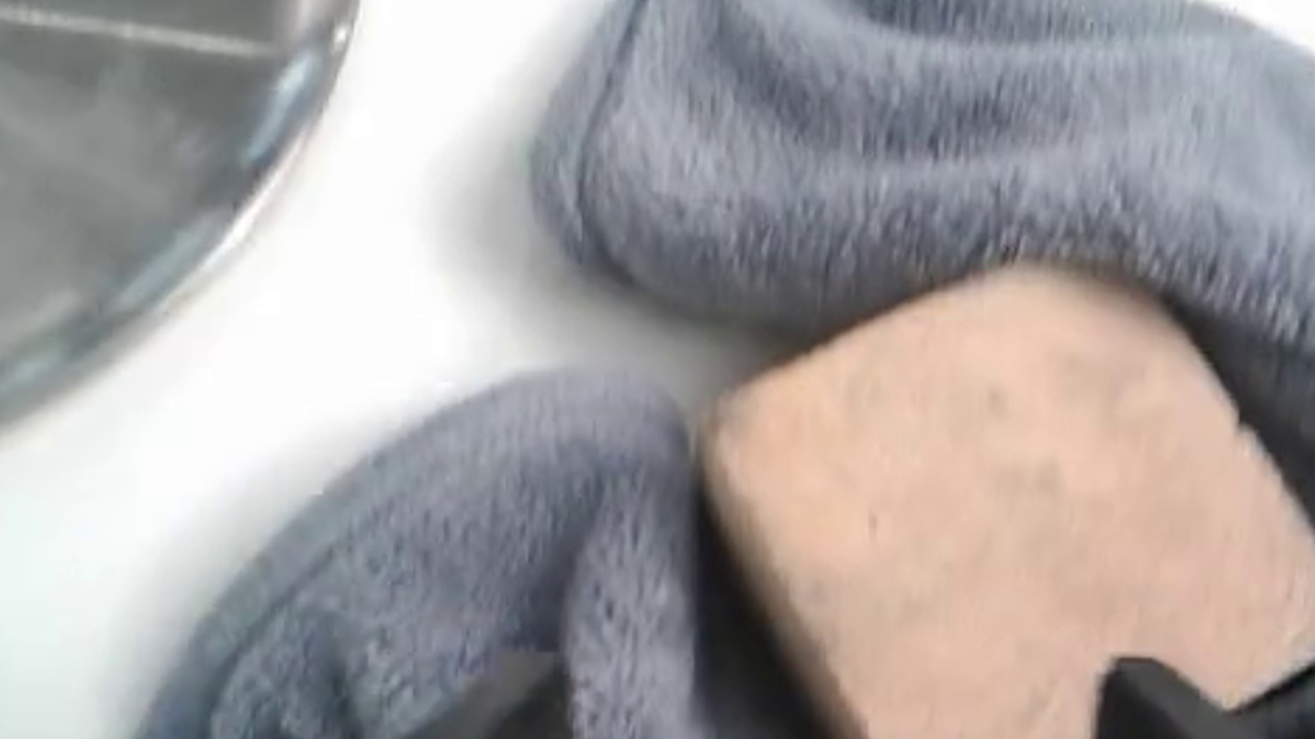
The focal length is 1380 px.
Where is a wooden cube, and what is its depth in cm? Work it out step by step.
Location: (1015, 538)
Edge pixels: (793, 665), (1231, 402)
Apparent size = √((1231 − 793)² + (665 − 402)²) = 511 px
True size ≈ 8.2 cm
Depth = focal length × true size / apparent size = 1380 × 8.2 / 511 = 22.1 cm
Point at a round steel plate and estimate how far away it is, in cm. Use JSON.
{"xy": [88, 77], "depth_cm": 30.6}
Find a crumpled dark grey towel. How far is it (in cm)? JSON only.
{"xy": [1102, 102], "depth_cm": 24.1}
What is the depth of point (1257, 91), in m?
0.246
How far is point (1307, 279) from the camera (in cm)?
21.2
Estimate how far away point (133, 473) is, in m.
0.283
